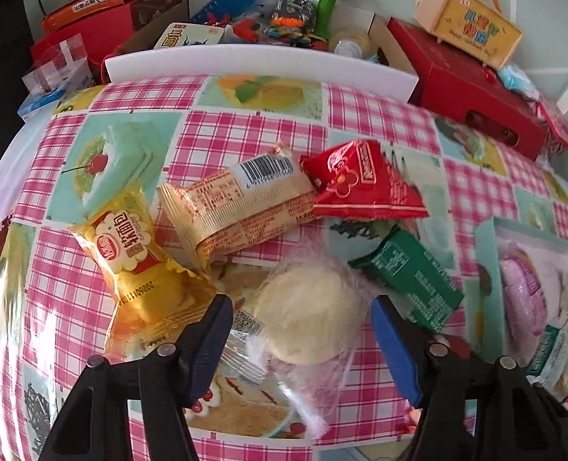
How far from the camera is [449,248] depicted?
182mm

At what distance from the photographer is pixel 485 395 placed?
2.02 inches

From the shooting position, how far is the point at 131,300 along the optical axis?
10.6 centimetres

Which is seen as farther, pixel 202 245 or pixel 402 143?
pixel 402 143

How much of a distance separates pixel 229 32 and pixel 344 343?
17.83 inches

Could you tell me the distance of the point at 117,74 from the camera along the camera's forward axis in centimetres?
23.7

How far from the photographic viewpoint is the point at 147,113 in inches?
7.55

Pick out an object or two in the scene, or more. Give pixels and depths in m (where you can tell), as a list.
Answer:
- green packet [409,276]: 0.144 m
- beige cake bar [238,205]: 0.137 m
- red triangular packet [364,184]: 0.139 m
- yellow gift box [468,25]
- yellow bread packet [132,251]: 0.107 m
- white board [258,58]: 0.233 m

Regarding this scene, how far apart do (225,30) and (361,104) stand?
292 millimetres

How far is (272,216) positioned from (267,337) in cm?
7.1

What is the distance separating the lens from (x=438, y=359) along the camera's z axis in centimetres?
6.4

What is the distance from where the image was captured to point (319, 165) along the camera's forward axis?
0.553 ft

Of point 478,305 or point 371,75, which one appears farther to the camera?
point 371,75

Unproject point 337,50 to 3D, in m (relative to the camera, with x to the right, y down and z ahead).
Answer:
(0.068, -0.246, 0.282)

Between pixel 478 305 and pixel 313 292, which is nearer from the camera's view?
pixel 313 292

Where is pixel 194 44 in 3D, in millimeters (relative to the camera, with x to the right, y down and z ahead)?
(-139, -277, 293)

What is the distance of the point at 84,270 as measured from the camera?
0.477 ft

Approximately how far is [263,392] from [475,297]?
0.589 feet
